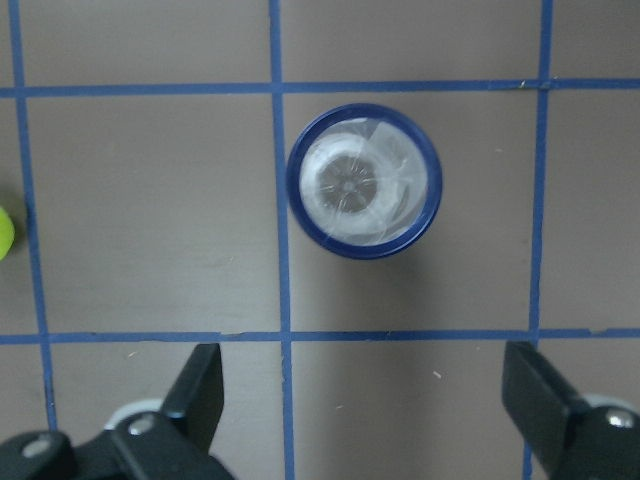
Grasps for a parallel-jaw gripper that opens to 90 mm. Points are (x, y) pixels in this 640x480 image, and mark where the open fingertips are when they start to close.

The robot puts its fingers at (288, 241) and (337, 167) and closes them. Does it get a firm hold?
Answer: Yes

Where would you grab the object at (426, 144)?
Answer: [[344, 194], [365, 270]]

